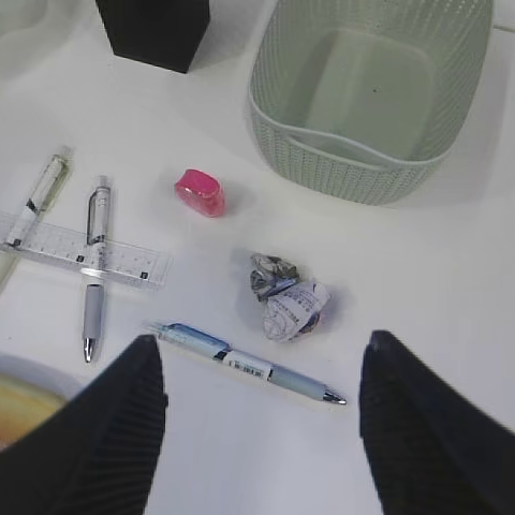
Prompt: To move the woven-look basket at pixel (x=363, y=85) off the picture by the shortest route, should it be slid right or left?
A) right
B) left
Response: A) right

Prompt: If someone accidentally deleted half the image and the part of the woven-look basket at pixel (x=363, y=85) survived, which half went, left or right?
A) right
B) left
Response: B) left

